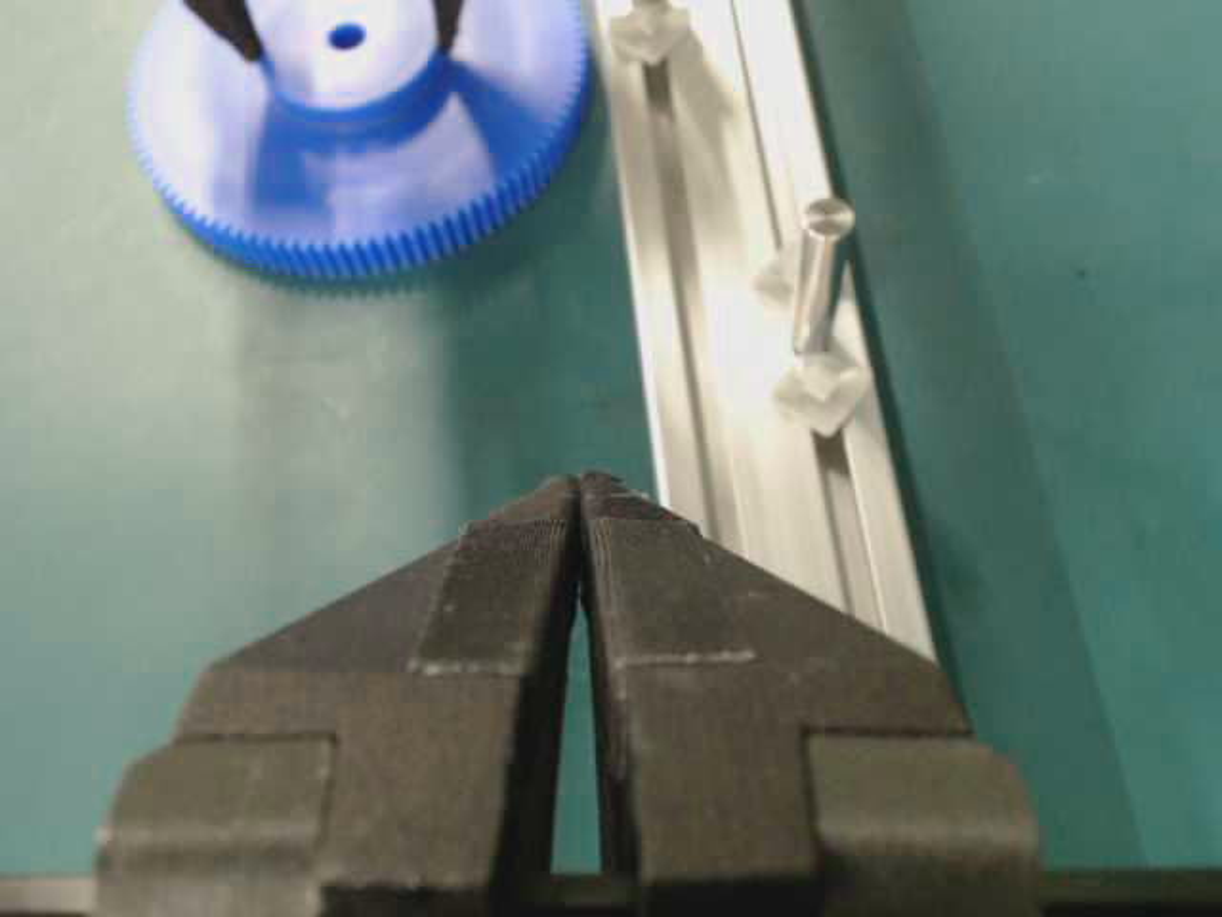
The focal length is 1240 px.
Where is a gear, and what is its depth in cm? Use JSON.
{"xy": [365, 191], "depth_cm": 36.5}
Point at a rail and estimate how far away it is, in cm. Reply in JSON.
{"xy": [707, 344], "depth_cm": 33.4}
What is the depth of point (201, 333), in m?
0.367
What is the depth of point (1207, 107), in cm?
37.5
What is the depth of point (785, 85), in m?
0.367
